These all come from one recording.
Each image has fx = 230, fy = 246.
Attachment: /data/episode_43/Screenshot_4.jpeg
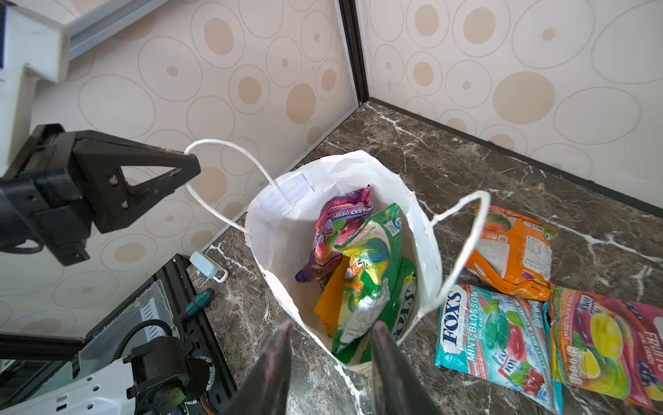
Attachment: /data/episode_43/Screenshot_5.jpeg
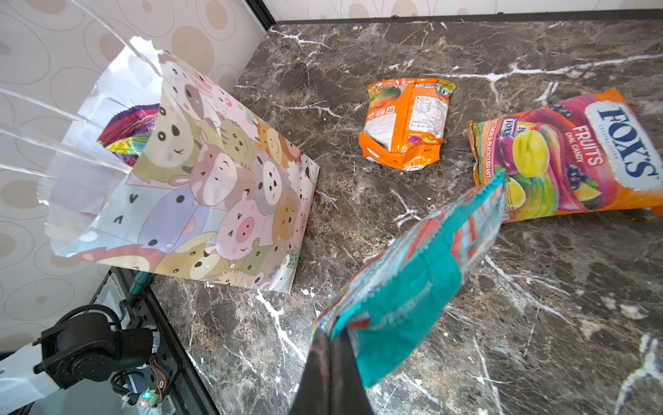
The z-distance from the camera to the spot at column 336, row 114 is 0.45 m.
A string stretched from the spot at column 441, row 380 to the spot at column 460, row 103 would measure 0.34 m.
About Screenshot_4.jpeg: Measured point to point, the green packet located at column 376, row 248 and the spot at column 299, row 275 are 0.16 m apart.
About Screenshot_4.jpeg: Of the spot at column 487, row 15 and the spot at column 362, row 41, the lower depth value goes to the spot at column 487, row 15.
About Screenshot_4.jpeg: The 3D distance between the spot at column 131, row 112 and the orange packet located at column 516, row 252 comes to 0.72 m.
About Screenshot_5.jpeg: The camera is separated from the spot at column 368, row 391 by 0.28 m.
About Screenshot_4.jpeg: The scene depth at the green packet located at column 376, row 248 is 0.24 m.
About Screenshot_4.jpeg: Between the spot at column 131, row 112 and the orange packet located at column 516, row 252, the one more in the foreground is the orange packet located at column 516, row 252.
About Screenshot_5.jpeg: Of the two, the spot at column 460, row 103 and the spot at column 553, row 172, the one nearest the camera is the spot at column 553, row 172.
